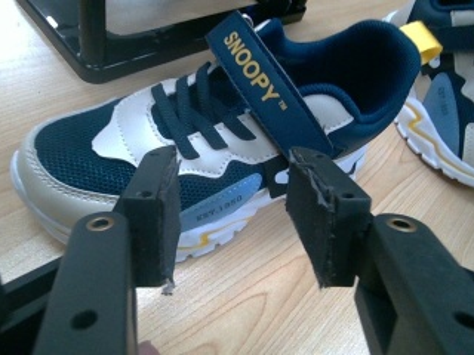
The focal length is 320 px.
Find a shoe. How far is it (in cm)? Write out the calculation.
Pixel: (288, 93)
Edge pixels: (51, 233), (401, 33)
Size in the image = √((401 − 51)² + (233 − 33)²) = 403 px
True size ≈ 19.2 cm
Distance from the camera = focal length × true size ÷ size in the image = 320 × 19.2 ÷ 403 = 15.2 cm
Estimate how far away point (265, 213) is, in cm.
21.0
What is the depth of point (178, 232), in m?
0.102
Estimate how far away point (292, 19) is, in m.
0.351
